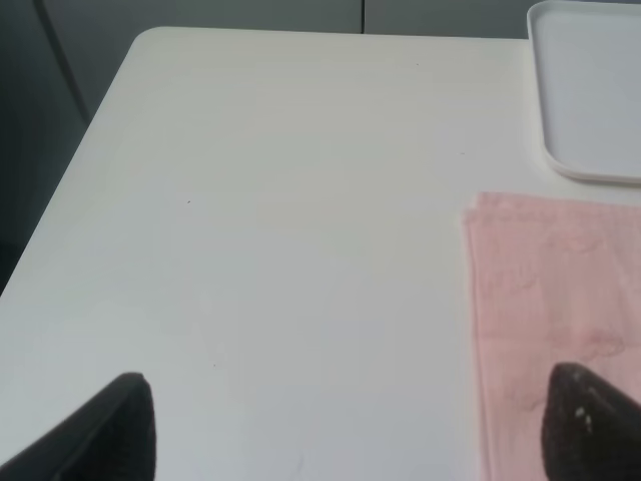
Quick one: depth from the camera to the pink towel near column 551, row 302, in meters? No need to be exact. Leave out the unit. 0.40
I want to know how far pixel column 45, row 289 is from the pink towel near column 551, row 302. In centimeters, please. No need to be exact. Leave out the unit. 34
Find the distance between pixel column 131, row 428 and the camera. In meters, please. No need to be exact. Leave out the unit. 0.11
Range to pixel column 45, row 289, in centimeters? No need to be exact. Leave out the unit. 41
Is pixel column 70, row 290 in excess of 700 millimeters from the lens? nope
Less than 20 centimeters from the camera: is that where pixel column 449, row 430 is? nope
